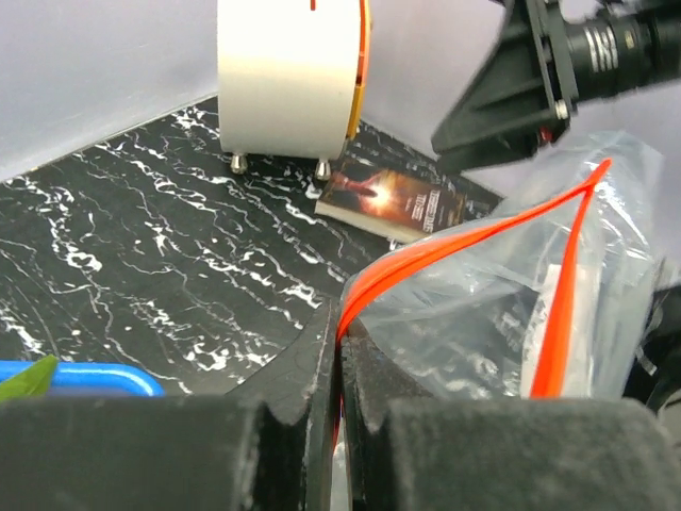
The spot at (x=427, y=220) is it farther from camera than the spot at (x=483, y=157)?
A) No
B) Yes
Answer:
B
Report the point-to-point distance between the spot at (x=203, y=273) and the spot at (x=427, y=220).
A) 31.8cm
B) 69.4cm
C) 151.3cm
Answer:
A
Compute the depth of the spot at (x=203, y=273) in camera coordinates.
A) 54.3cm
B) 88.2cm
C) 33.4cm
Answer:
A
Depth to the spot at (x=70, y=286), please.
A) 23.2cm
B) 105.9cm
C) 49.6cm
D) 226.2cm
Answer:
C
